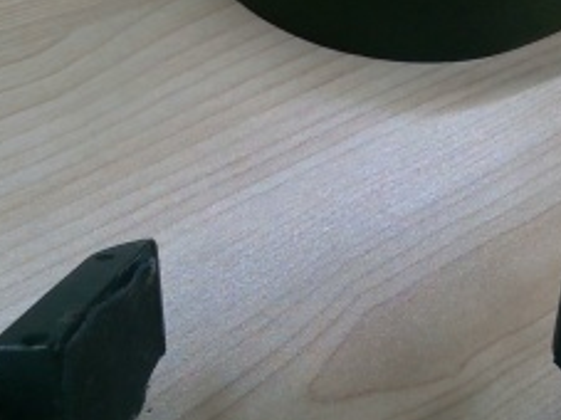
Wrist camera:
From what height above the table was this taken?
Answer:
It's 11.8 cm up.
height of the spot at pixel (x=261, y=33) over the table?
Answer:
Its height is 0.0 cm.
